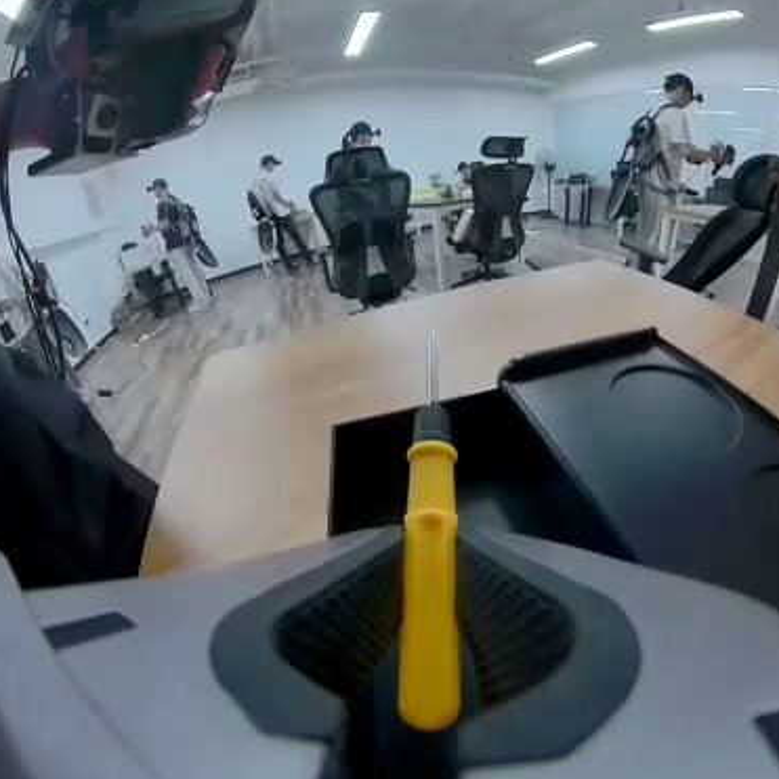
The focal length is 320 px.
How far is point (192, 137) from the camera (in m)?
3.391
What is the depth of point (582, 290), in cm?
51.5
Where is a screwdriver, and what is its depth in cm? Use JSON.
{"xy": [431, 641], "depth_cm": 8.2}
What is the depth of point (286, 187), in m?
4.275
